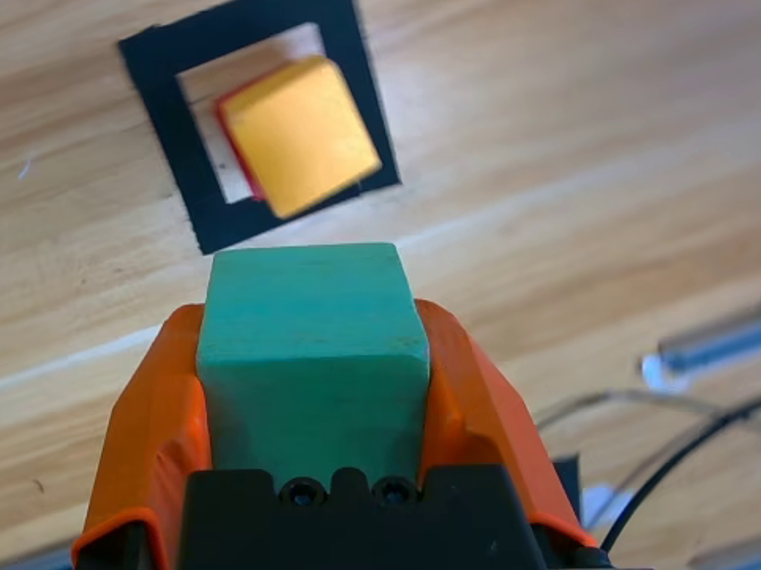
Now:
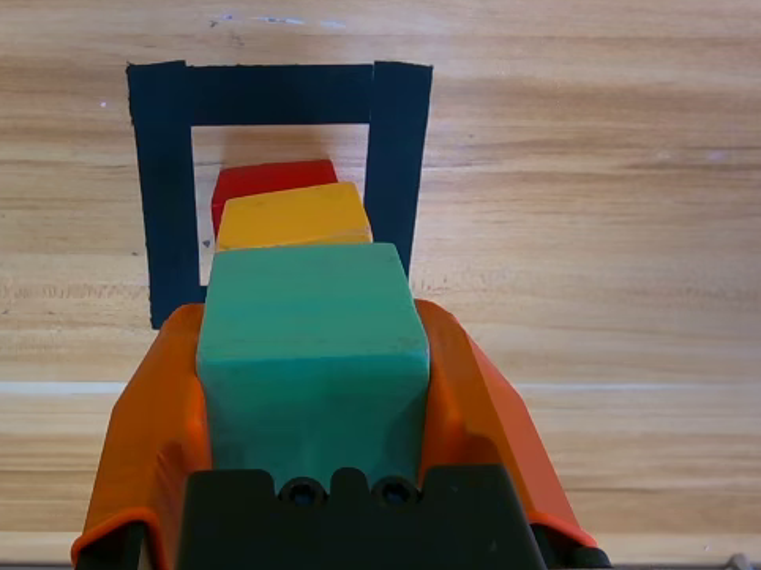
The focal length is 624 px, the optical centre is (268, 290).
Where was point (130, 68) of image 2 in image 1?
[120, 44]
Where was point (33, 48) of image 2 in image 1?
[42, 54]
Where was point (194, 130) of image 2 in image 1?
[182, 75]
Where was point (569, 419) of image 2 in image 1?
[569, 215]
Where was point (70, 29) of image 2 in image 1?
[65, 29]
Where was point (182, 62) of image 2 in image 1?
[156, 24]
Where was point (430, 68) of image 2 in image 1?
out of view
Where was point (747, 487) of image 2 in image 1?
[747, 225]
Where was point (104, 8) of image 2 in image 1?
[85, 4]
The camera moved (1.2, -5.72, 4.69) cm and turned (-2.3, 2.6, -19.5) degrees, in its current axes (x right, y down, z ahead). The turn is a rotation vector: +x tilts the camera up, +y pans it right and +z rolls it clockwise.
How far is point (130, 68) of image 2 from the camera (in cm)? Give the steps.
In image 1: (120, 44)
Lens distortion: small
Corrected for the turn = (120, 44) rotated by (2.3, -2.6, 19.5) degrees = (185, -29)
Disparity in y = -29 − 68 = -97 px
Pixels from centre = -29 − 290 = -319 px
Depth = (focal length × move down − pixels from centre × move ahead) / disparity = (624 × (-5.72) − (-319) × 4.69) / (-97) = (-3569.28 − (-1496.11)) / (-97) = -2073.17 / (-97) = 21.4 cm
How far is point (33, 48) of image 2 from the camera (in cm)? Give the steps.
In image 1: (42, 54)
Lens distortion: small
Corrected for the turn = (42, 54) rotated by (2.3, -2.6, 19.5) degrees = (105, -48)
Disparity in y = -48 − 48 = -96 px
Pixels from centre = -48 − 290 = -338 px
Depth = (focal length × move down − pixels from centre × move ahead) / disparity = (624 × (-5.72) − (-338) × 4.69) / (-96) = (-3569.28 − (-1585.22)) / (-96) = -1984.06 / (-96) = 20.7 cm
